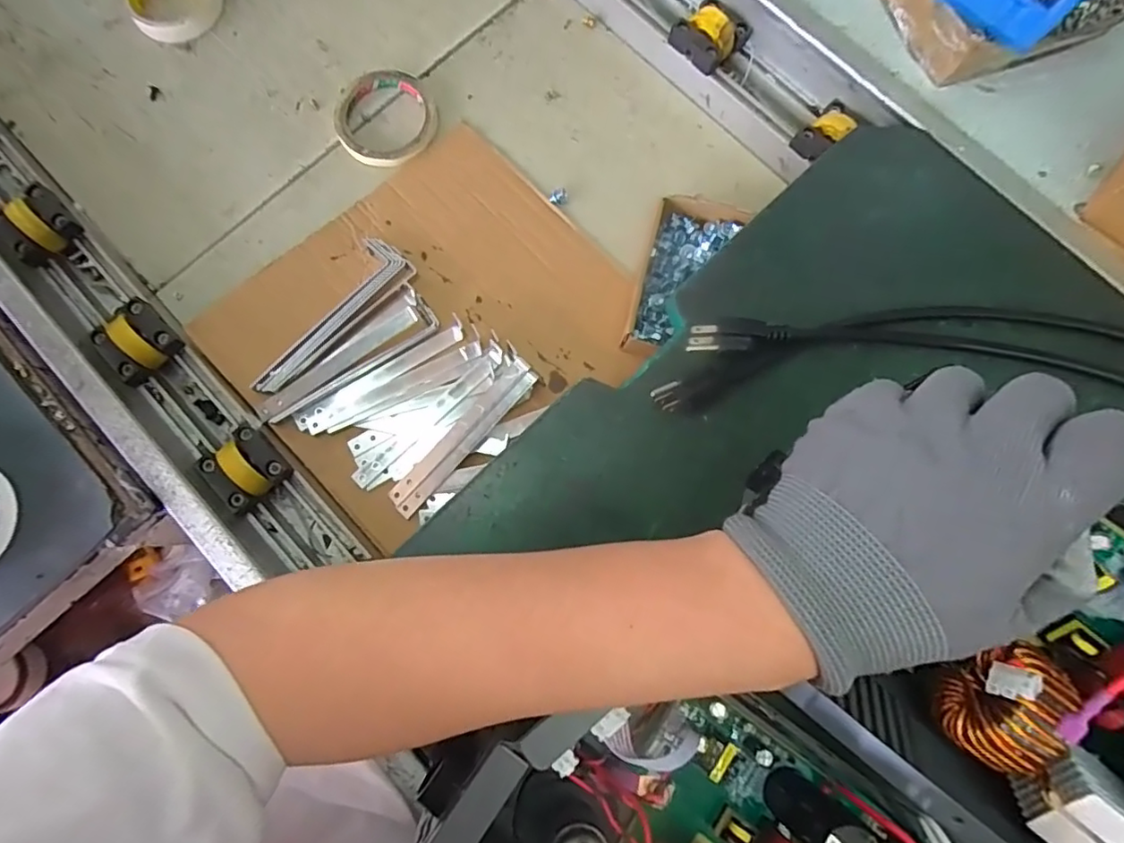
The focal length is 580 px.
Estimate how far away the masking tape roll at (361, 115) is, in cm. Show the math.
Edges: (333, 119), (438, 119)
True size ≈ 10.1 cm
Size in the image = 438 - 333 = 105 px
Depth = focal length * true size / size in the image = 580 * 10.1 / 105 = 55.8 cm
